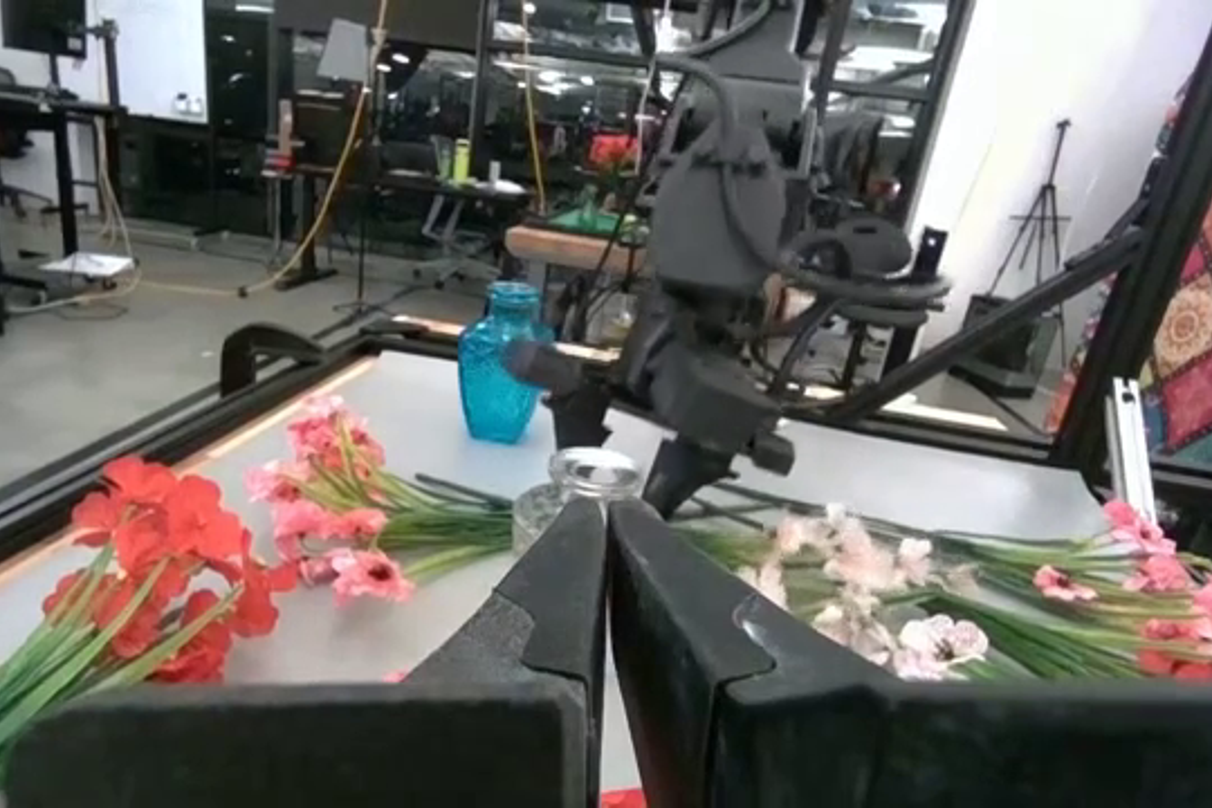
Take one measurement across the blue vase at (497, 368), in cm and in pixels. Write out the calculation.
True span ≈ 13.8 cm
Endpoints: (481, 439), (518, 284)
Span in the image = √((518 - 481)² + (439 - 284)²) = 159 px
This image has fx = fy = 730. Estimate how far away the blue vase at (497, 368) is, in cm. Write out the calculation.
Depth = focal length × true span / span in the image = 730 × 13.8 / 159 = 63.4 cm
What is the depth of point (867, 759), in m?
0.038
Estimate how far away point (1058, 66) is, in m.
4.129
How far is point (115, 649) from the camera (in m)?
0.274
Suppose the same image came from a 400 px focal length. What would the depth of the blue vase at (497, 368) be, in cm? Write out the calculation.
Depth = focal length × true span / span in the image = 400 × 13.8 / 159 = 34.7 cm
